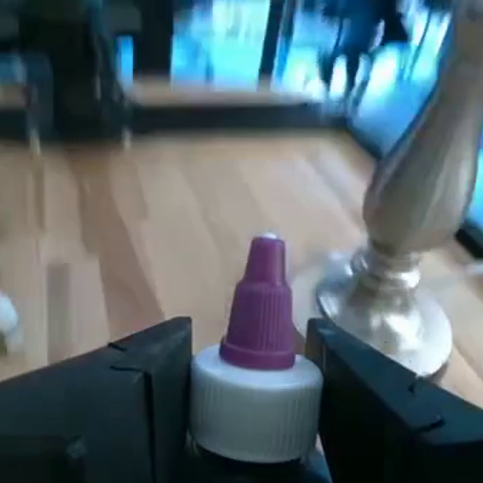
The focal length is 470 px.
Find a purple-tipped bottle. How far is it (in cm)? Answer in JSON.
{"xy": [256, 383], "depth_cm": 8.0}
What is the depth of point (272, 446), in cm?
7.9
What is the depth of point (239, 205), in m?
0.48
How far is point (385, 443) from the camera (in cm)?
6.6
